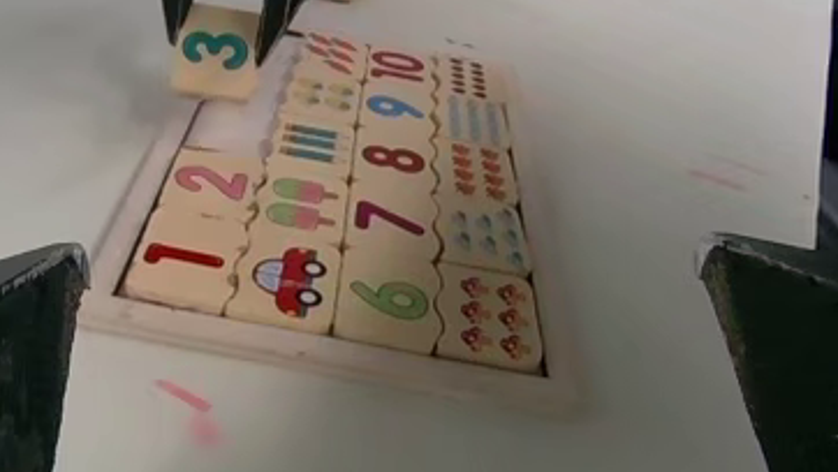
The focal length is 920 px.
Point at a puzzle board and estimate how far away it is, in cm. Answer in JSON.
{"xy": [343, 223], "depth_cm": 27.3}
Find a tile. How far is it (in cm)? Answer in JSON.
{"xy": [214, 65], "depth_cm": 31.3}
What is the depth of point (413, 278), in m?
0.257
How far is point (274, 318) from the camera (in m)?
0.234
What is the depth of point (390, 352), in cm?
23.1
